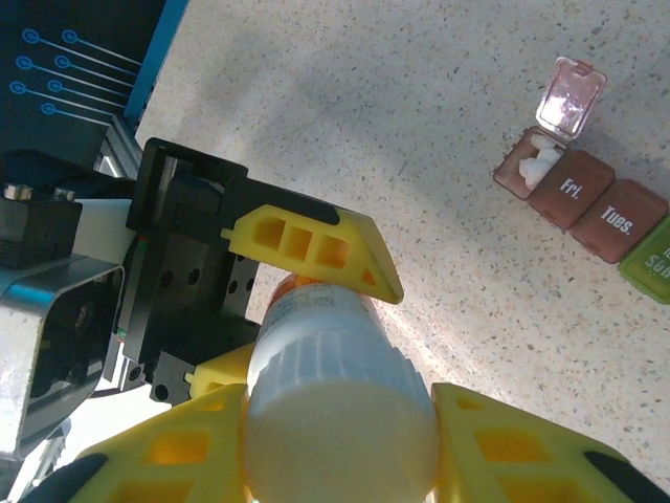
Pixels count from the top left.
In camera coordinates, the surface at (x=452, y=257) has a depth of 28.8 centimetres.
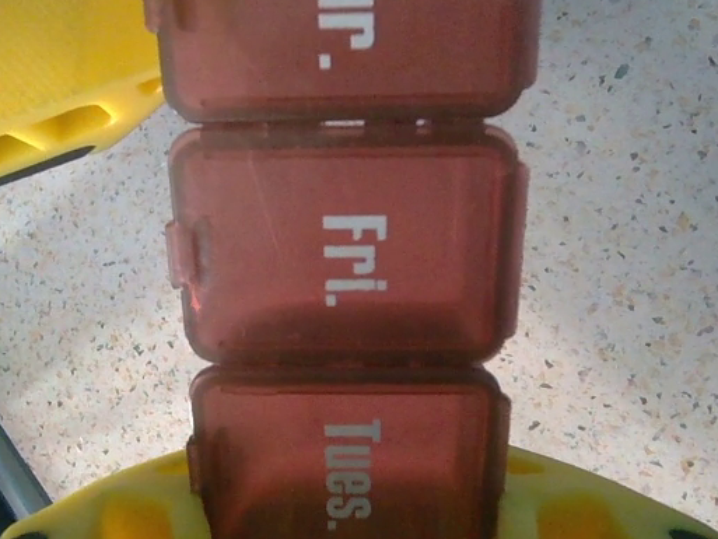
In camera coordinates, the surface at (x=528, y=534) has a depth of 6.2 centimetres.
